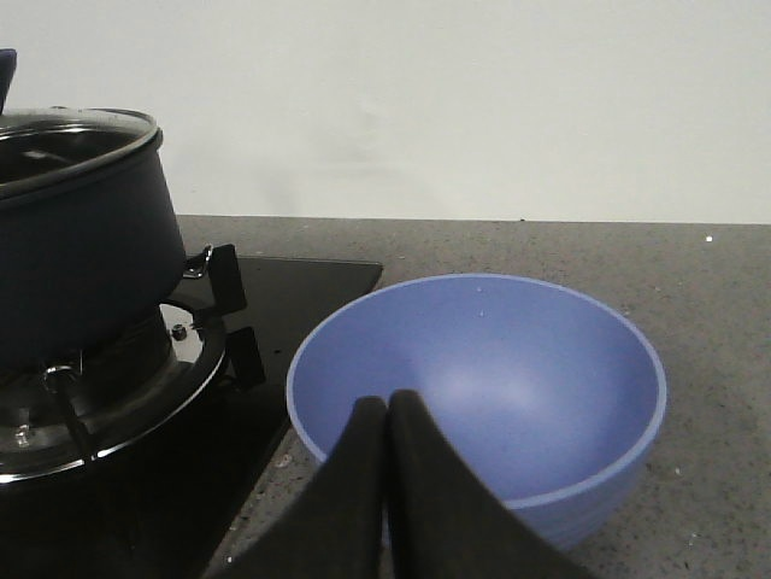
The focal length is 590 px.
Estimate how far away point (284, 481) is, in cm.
29.1
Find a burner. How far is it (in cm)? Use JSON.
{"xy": [129, 385], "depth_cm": 33.9}
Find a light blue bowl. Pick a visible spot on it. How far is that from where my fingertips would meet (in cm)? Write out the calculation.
Where the fingertips would meet: pixel (393, 437), depth ≈ 11.7 cm
Light blue bowl: pixel (542, 385), depth ≈ 30.1 cm
Ahead = object depth - fingertip depth = 30.1 - 11.7 = 18.4 cm
Right of the fingertips ≈ 7.7 cm
Down from the fingertips ≈ 2.3 cm
Distance = √(ahead² + right² + down²) = √(18.4² + 7.7² + 2.3²) = 20.1 cm
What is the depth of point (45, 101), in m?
0.613
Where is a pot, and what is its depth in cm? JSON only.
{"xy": [92, 250], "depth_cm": 27.8}
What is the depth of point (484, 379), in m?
0.311
